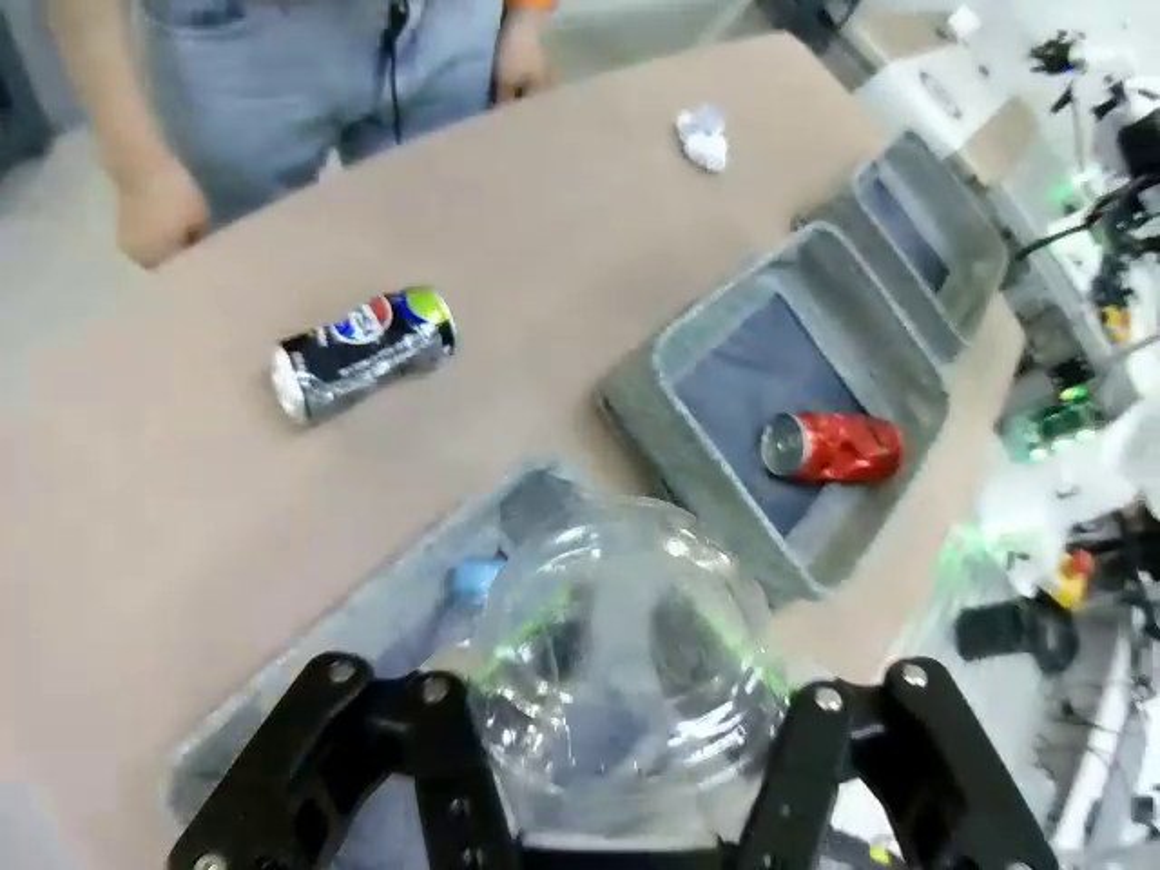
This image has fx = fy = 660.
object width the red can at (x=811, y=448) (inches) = 2.4
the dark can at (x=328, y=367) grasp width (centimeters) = 5.2
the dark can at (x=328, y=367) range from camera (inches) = 15.9
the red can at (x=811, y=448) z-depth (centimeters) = 54.8
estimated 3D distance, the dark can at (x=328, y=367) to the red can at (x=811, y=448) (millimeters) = 397
